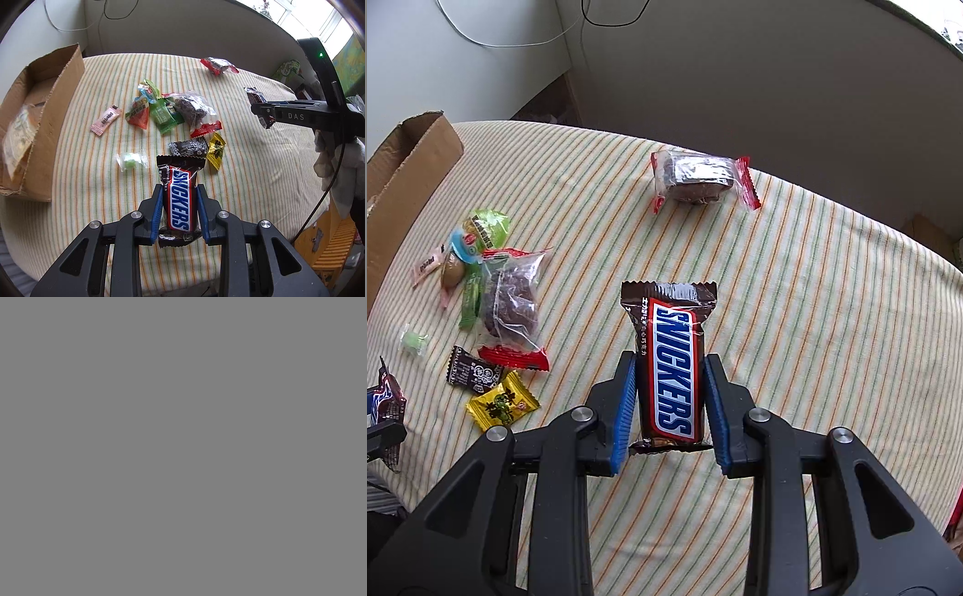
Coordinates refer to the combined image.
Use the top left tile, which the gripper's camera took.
How far does the camera sit from the striped cloth-covered table at x=251, y=172 in millimetres?
190 millimetres
Estimate the depth separation of pixel x=74, y=79 relative to pixel x=193, y=188. (in millimetres)
59 millimetres
Report the depth value at the open brown cardboard box at x=65, y=91. (in millimetres)
142 millimetres
Pick the nearer of pixel x=107, y=57 and the corrugated cardboard box at x=65, y=109.
The corrugated cardboard box at x=65, y=109
